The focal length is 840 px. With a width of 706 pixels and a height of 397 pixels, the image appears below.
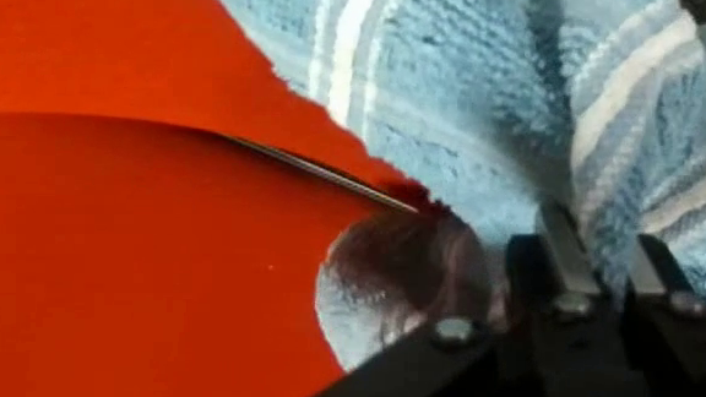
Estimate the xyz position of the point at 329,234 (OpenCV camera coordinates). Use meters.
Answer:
(-0.013, 0.022, 0.514)

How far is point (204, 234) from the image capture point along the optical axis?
1.662 feet

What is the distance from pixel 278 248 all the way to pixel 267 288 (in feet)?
0.08

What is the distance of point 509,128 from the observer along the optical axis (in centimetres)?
15.8

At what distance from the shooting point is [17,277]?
1.637 feet

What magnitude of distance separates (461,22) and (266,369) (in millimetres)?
393

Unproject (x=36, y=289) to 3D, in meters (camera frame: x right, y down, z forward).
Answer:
(-0.181, 0.052, 0.500)

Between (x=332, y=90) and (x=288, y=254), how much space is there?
350 millimetres

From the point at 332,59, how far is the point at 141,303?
0.37 metres

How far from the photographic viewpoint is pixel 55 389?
505 mm

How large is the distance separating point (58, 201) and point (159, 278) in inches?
2.87

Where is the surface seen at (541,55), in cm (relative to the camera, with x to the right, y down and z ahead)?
(3.5, -2.7, 15.4)

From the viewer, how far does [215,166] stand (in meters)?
0.51

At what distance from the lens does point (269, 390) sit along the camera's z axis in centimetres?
51.6

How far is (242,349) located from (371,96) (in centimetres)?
37.1

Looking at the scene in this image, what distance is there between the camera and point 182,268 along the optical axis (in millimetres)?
506

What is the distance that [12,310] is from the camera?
19.68 inches

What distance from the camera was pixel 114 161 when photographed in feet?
1.64
